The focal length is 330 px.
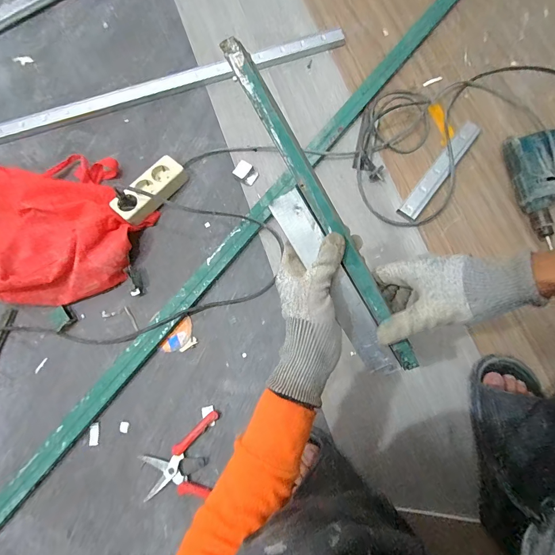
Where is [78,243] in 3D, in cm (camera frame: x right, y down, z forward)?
(-35.5, -6.3, 61.3)

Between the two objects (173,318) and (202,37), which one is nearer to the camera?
(173,318)

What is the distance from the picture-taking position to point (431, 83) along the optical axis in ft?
2.371

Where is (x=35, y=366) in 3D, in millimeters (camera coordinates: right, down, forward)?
(-460, 167, 674)

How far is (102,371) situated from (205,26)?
0.820m

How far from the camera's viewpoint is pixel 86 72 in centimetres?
80.6

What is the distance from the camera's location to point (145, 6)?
32.61 inches

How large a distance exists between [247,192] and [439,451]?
60.5 cm

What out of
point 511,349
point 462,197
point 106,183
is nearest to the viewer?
point 511,349

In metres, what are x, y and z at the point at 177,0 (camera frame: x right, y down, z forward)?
(-0.254, -0.710, 0.821)

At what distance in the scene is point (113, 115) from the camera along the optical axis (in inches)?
30.31

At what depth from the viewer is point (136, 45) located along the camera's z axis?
0.803 meters

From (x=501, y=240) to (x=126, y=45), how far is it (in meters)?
0.980

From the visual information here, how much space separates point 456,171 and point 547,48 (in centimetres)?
41.5

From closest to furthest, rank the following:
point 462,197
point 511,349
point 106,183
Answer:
point 511,349
point 462,197
point 106,183

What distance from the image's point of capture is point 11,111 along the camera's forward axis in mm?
786

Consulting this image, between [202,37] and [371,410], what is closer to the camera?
[371,410]

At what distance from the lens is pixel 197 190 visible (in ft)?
2.324

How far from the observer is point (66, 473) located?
2.052ft

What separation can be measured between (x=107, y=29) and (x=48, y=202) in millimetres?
510

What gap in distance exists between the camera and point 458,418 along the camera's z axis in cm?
57.6

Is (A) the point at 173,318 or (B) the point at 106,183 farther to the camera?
(B) the point at 106,183

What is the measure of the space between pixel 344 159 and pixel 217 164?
278 mm
